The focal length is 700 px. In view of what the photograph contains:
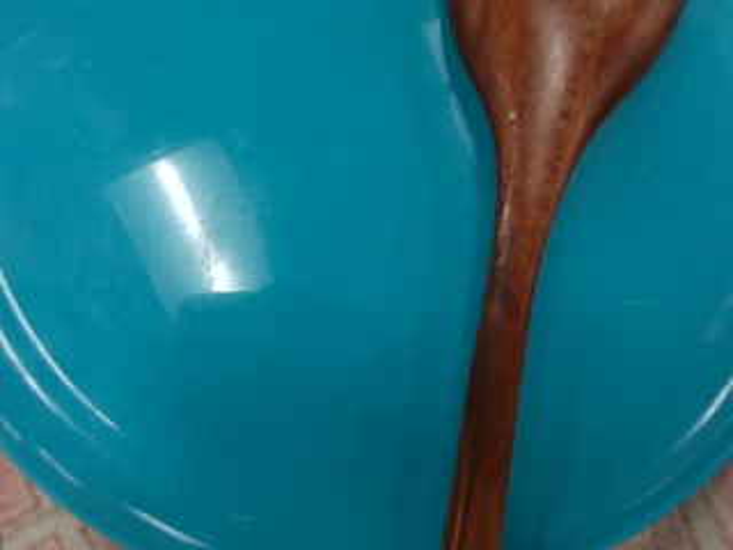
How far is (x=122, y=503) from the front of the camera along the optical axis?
12.9 cm

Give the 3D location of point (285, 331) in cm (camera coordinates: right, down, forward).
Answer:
(-1.7, 1.1, 13.0)

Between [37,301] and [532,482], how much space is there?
97 mm

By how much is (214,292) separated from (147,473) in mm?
35

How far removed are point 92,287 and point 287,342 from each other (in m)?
0.038

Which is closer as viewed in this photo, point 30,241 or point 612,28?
point 612,28

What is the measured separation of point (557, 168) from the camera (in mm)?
113

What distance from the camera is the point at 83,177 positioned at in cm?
13.2

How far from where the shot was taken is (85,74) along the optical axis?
132 mm

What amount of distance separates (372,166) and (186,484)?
0.068 metres

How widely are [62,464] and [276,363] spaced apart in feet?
0.141

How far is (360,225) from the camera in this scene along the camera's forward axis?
5.08 inches

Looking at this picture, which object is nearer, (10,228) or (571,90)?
(571,90)

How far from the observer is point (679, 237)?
124mm

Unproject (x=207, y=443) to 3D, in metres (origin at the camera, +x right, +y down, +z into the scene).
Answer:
(-0.032, 0.031, 0.130)

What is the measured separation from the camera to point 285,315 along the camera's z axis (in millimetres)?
130

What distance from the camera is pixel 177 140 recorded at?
0.131m

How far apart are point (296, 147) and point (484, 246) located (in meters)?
0.039

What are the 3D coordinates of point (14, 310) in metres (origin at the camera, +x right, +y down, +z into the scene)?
(-0.068, 0.007, 0.132)

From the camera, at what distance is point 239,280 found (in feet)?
0.428
